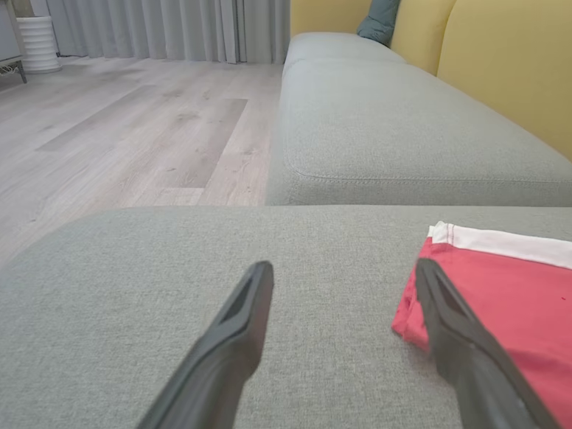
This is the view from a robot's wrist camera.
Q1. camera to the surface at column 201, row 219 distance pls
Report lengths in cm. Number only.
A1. 38.7

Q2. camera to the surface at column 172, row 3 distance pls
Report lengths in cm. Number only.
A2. 336.5

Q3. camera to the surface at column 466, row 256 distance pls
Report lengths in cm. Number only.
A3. 27.3

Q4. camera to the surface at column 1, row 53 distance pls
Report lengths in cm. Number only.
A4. 243.2

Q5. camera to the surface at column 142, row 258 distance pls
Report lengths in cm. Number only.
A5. 32.5

